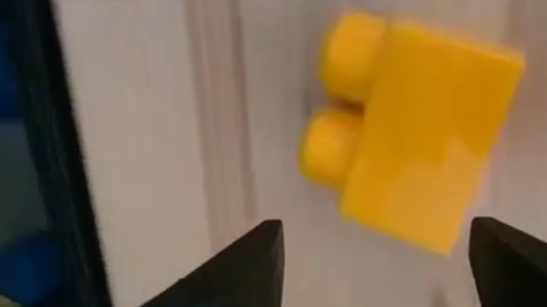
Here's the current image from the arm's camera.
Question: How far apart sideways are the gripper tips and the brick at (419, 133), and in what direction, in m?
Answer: 0.016 to the right

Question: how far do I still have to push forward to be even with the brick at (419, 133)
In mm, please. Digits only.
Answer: 41

